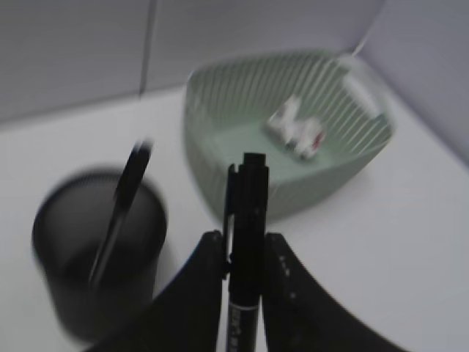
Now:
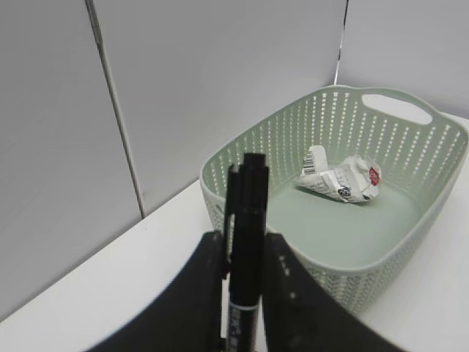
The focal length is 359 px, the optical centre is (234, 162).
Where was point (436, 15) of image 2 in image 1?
[452, 34]
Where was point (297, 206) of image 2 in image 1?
[256, 139]
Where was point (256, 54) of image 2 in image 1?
[281, 5]
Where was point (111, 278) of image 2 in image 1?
[100, 129]
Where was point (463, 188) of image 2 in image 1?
[386, 179]
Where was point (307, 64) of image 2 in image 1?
[328, 31]
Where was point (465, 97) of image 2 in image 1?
[441, 115]
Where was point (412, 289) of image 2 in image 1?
[300, 222]
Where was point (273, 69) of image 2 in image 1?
[293, 24]
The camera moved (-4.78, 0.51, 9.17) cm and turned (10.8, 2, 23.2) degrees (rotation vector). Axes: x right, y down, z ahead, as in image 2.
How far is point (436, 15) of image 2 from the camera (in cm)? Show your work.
Match in image 1: (452, 34)
Lens distortion: small
Without the rotation = (452, 34) rotated by (-10.8, -2, -23.2) degrees = (373, 40)
Parallax in x = 373 - 436 = -63 px
Pixels from centre = 373 - 234 = 139 px
Depth = (focal length · move right - pixels from centre · move ahead) / parallax = (359 · (-4.78) - 139 · 9.17) / (-63) = (-1716.02 - 1274.63) / (-63) = -2990.65 / (-63) = 47.5 cm
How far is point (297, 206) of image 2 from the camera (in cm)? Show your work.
Match in image 1: (256, 139)
Lens distortion: small
Without the rotation = (256, 139) rotated by (-10.8, -2, -23.2) degrees = (247, 201)
Parallax in x = 247 - 297 = -50 px
Pixels from centre = 247 - 234 = 13 px
Depth = (focal length · move right - pixels from centre · move ahead) / parallax = (359 · (-4.78) - 13 · 9.17) / (-50) = (-1716.02 - 119.21) / (-50) = -1835.23 / (-50) = 36.7 cm
